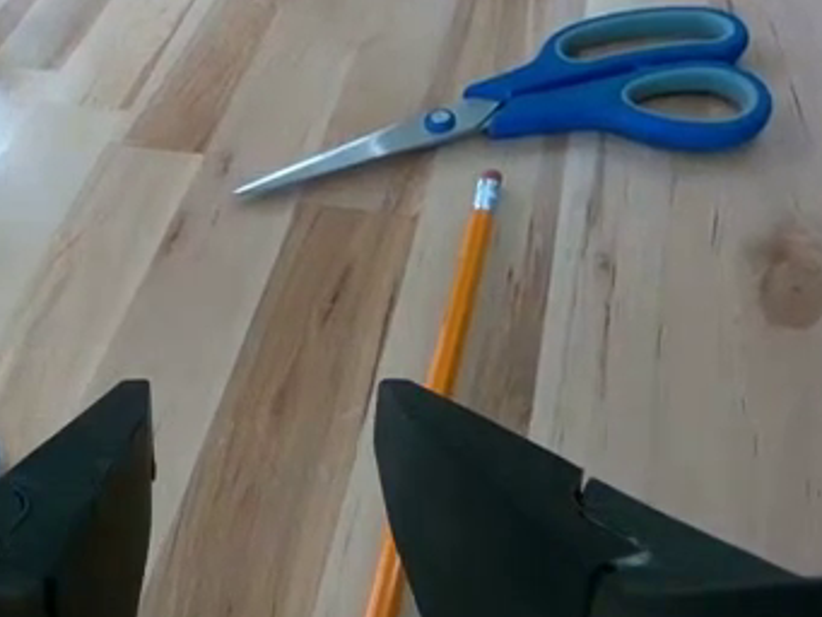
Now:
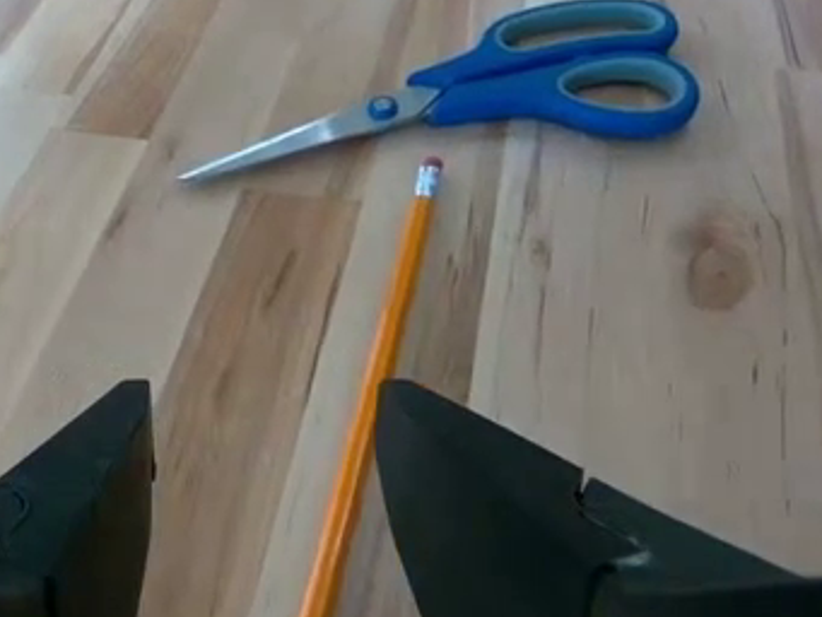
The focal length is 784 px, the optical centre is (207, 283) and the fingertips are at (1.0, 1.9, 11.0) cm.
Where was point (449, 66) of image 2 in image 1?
[507, 78]
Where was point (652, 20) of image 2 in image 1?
[720, 28]
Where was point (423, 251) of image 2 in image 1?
[482, 266]
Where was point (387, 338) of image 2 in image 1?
[446, 355]
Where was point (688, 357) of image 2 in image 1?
[762, 377]
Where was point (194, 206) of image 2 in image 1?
[249, 219]
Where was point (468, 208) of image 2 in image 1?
[529, 222]
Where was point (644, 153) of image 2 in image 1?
[712, 165]
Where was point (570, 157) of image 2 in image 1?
[634, 170]
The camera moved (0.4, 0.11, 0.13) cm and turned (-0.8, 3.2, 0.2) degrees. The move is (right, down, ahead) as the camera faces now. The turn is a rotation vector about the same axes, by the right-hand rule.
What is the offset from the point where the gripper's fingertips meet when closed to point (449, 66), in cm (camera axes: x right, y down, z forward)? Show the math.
Match in image 1: (507, 78)
Lens distortion: small
Corrected for the turn = (507, 78) rotated by (0.8, -3.2, -0.2) degrees = (458, 69)
Parallax in x = 458 - 449 = 9 px, too small to triangulate
Estimated depth ≈ 29.4 cm
Right of the camera = (x - centre x) · depth / focal length = (449 - 207) · 29.4 / 784 = 9.1 cm
Down from the camera = (y - centre y) · depth / focal length = (66 - 283) · 29.4 / 784 = -8.1 cm
From the fingertips = (right, down, depth) - fingertips = (9.1, -8.1, 29.4) - (1.0, 1.9, 11.0) = (8.1, -10.0, 18.4) cm
Between the fingers? no
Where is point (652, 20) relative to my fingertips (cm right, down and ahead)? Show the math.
Match in image 1: (720, 28)
Lens distortion: small
Corrected for the turn = (720, 28) rotated by (0.8, -3.2, -0.2) degrees = (661, 23)
Parallax in x = 661 - 652 = 9 px, too small to triangulate
Estimated depth ≈ 29.3 cm
Right of the camera ≈ 16.8 cm
Down from the camera ≈ -10.0 cm
From the fingertips = (right, down, depth) - fingertips = (16.8, -10.0, 29.3) - (1.0, 1.9, 11.0) = (15.8, -11.9, 18.3) cm
Between the fingers? no
